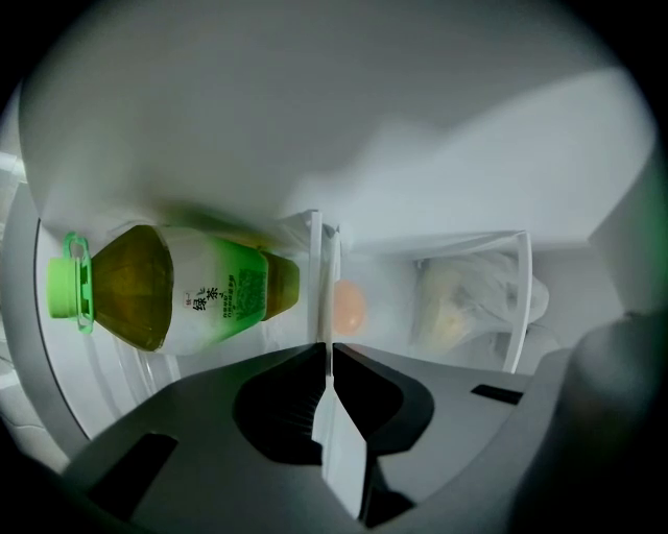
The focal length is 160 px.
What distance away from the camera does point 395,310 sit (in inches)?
14.65

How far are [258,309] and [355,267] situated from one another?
10.91 inches

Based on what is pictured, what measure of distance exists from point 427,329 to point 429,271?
0.124m

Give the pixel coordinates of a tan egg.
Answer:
(351, 307)

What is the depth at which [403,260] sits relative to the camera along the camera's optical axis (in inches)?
14.57

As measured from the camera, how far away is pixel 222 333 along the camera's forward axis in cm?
9.8

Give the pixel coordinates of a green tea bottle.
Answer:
(177, 288)

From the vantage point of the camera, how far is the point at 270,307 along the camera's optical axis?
18.5cm

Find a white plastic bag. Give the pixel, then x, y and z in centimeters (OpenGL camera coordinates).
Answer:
(464,302), at (25.6, -6.9, -24.9)

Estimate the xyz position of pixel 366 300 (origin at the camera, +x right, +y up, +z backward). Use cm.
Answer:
(8.6, -8.4, -38.1)

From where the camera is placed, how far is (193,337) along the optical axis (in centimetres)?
7.4

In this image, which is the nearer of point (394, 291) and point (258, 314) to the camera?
point (258, 314)

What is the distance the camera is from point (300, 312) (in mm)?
366

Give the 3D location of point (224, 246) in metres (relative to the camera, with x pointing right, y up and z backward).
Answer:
(-0.079, 0.015, -0.103)

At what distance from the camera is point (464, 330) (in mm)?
249

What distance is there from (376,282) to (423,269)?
0.115 meters

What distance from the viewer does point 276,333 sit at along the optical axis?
1.204ft

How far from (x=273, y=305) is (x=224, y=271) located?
0.352ft

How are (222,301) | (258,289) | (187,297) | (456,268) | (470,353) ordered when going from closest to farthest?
(187,297)
(222,301)
(258,289)
(456,268)
(470,353)

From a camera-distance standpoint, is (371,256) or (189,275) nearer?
(189,275)
